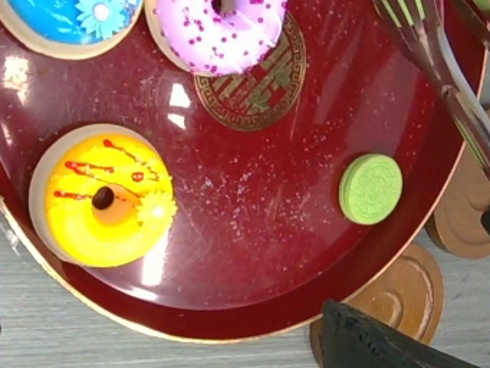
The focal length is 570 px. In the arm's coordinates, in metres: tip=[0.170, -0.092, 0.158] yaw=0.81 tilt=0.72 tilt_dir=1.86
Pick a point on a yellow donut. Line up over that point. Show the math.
Yellow donut: at (101, 187)
Going straight down, the gripper lands at: (53, 218)
Error right in the picture ~ 0.022 m
Error up in the picture ~ 0.013 m
Picture right, in the arm's axes = (cos(yaw), sin(yaw)) = (cos(0.81), sin(0.81)) = (0.689, 0.724)
Picture up, in the arm's axes = (-sin(yaw), cos(yaw)) = (-0.724, 0.689)
Move = error right * picture right + error up * picture up = 0.022 * (0.689, 0.724) + 0.013 * (-0.724, 0.689) = (0.006, 0.025) m
Target = tip + move = (0.170, -0.092) + (0.006, 0.025) = (0.176, -0.067) m
Length of the move = sqrt(0.006**2 + 0.025**2) = 0.026 m
Lined up before moving (within 0.02 m)? 0.026 >= 0.02, so no
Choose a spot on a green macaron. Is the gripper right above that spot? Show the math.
Green macaron: at (372, 180)
Going straight down, the gripper lands at: (53, 218)
Error right in the picture ~ 0.202 m
Error up in the picture ~ 0.002 m
Picture right, in the arm's axes = (cos(yaw), sin(yaw)) = (cos(0.81), sin(0.81)) = (0.689, 0.724)
Picture up, in the arm's axes = (-sin(yaw), cos(yaw)) = (-0.724, 0.689)
Move = error right * picture right + error up * picture up = 0.202 * (0.689, 0.724) + 0.002 * (-0.724, 0.689) = (0.138, 0.148) m
Target = tip + move = (0.170, -0.092) + (0.138, 0.148) = (0.308, 0.056) m
Length of the move = sqrt(0.138**2 + 0.148**2) = 0.202 m
Lined up (within 0.02 m)? 0.202 >= 0.02, so no
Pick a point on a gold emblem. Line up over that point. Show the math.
Gold emblem: at (250, 101)
Going straight down, the gripper lands at: (53, 218)
Error right in the picture ~ 0.116 m
Error up in the picture ~ 0.049 m
Picture right, in the arm's axes = (cos(yaw), sin(yaw)) = (cos(0.81), sin(0.81)) = (0.689, 0.724)
Picture up, in the arm's axes = (-sin(yaw), cos(yaw)) = (-0.724, 0.689)
Move = error right * picture right + error up * picture up = 0.116 * (0.689, 0.724) + 0.049 * (-0.724, 0.689) = (0.044, 0.118) m
Target = tip + move = (0.170, -0.092) + (0.044, 0.118) = (0.214, 0.026) m
Length of the move = sqrt(0.044**2 + 0.118**2) = 0.126 m
Lined up before moving (within 0.02 m)? 0.126 >= 0.02, so no
